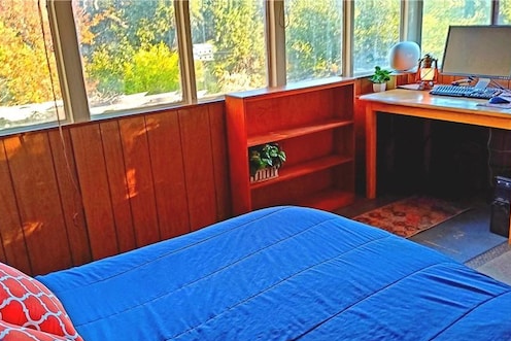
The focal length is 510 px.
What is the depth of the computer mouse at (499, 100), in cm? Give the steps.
Edges: (488, 101), (510, 101)
Actual span ≈ 13.6 cm
Span in the image = 510 − 488 = 22 px
Depth = focal length × actual span / span in the image = 510 × 13.6 / 22 = 315.3 cm
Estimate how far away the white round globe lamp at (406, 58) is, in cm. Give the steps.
Edges: (388, 56), (420, 56)
Actual span ≈ 25.0 cm
Span in the image = 420 − 388 = 32 px
Depth = focal length × actual span / span in the image = 510 × 25.0 / 32 = 398.4 cm
